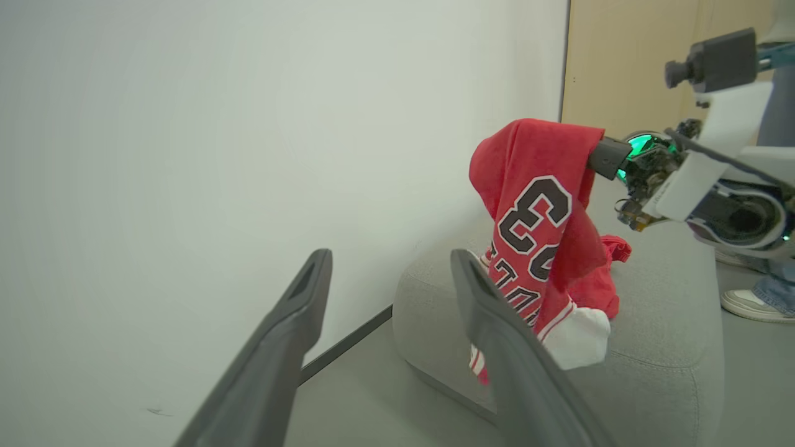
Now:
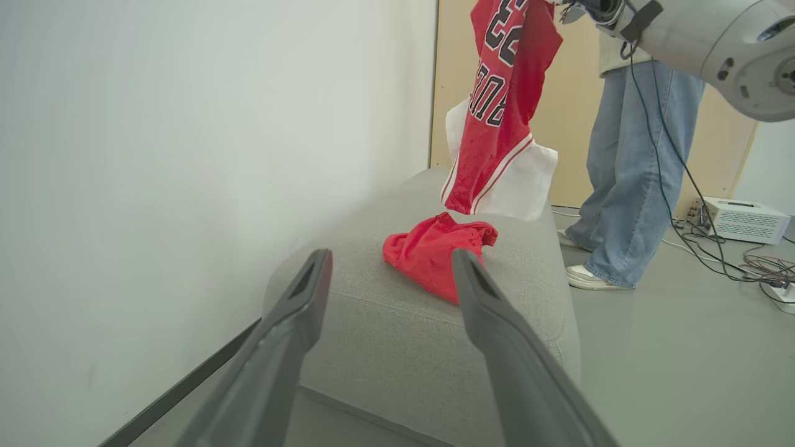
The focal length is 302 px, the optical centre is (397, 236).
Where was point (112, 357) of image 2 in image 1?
hidden
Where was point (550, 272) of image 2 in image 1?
[695, 294]
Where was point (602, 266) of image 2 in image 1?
[778, 294]
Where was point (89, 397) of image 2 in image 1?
hidden
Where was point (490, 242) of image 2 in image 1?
[622, 258]
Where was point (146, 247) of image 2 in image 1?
[314, 244]
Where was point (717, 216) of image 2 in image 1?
out of view
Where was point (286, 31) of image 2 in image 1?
[420, 60]
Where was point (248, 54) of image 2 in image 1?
[390, 85]
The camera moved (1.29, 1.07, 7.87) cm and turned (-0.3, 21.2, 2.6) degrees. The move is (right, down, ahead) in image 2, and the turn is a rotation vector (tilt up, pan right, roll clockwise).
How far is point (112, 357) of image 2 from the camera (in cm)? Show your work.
Same point in image 1: hidden, so can't triangulate
Depth by eye ≈ 57.7 cm
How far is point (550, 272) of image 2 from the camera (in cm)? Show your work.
Same point in image 1: (695, 294)
Lens distortion: too large to triangulate
Depth by eye ≈ 56.7 cm
